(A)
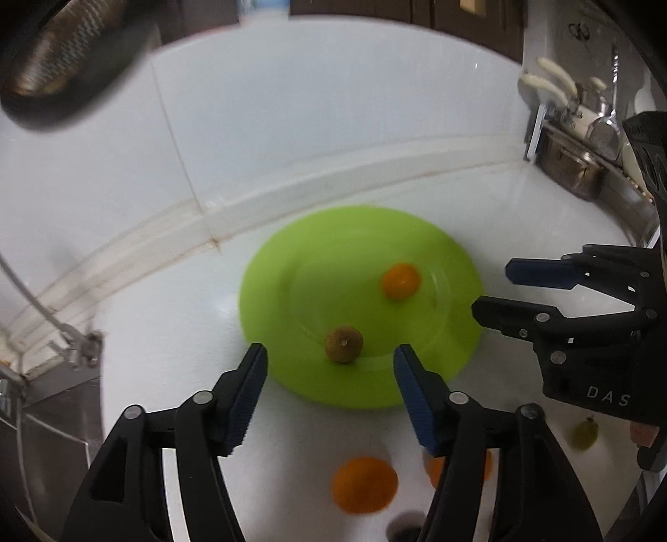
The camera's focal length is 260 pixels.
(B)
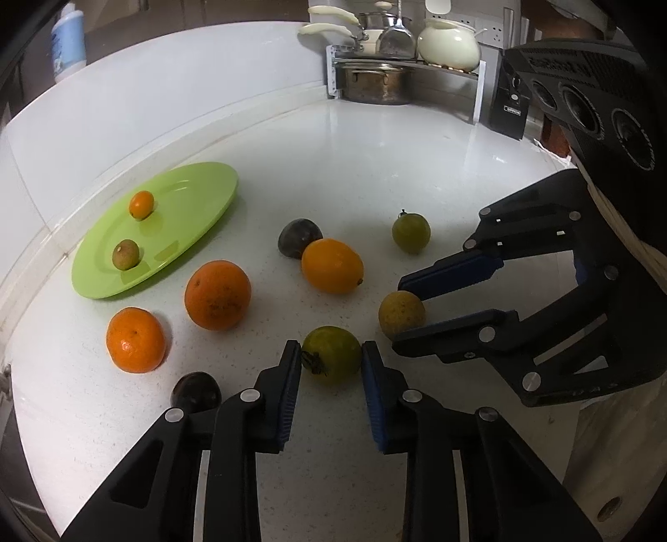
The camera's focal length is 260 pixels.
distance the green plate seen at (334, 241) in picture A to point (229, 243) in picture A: 0.131 metres
